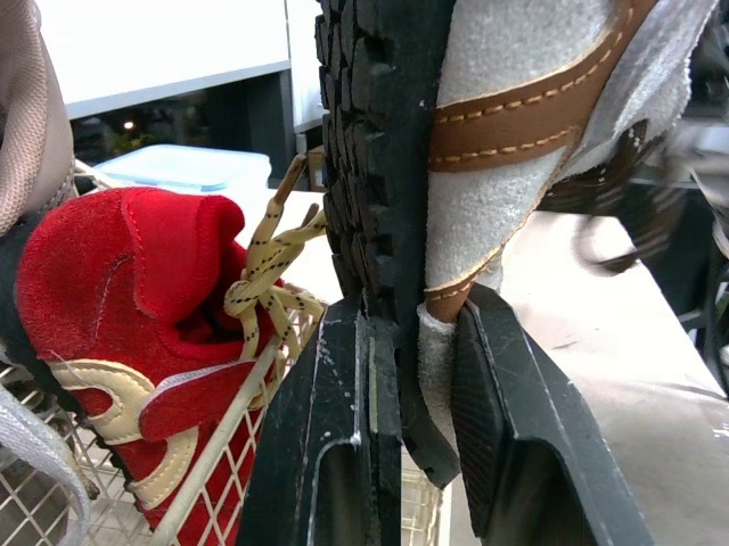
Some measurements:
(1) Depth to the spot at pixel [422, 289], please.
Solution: 7.9 cm
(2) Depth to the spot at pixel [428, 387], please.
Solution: 8.7 cm
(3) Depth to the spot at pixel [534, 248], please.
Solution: 51.9 cm
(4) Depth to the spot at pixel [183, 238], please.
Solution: 12.1 cm
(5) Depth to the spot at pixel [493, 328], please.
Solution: 7.3 cm
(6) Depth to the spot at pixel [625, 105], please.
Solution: 6.6 cm
